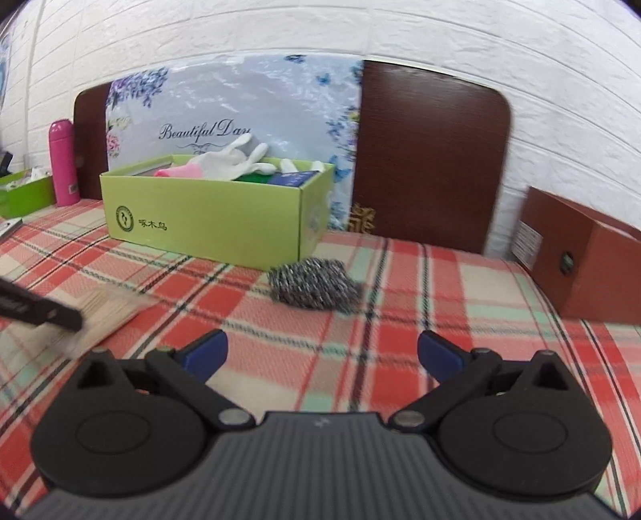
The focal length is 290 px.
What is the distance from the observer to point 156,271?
10.91 inches

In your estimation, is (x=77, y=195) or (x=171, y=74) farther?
(x=77, y=195)

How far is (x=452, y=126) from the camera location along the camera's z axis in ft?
1.10

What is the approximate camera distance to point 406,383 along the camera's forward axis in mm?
185

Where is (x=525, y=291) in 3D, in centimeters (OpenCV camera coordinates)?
(23.8, 3.8, 28.6)

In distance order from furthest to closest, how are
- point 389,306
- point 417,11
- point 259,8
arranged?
point 259,8 > point 417,11 > point 389,306

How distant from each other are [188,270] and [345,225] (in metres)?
0.23

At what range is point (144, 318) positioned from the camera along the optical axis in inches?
8.37

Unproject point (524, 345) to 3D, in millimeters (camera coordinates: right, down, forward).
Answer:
(182, 77, 214)

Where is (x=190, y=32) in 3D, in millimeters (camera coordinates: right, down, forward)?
(-223, -388, 361)

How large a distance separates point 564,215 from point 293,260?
0.31 m

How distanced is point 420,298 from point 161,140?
1.519 feet

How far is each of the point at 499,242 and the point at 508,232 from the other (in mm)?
23

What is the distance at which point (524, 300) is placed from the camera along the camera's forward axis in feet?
0.89

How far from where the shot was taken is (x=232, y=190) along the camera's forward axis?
0.860 feet

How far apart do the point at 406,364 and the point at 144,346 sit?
0.638ft

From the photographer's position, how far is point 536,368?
68 millimetres

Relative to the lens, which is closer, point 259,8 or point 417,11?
point 417,11

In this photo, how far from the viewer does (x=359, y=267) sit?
0.32m

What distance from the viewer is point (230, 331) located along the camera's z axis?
21.6 centimetres

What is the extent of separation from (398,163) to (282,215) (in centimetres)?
19.7

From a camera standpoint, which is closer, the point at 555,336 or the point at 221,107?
the point at 555,336

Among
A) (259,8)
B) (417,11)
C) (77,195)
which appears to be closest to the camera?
(417,11)
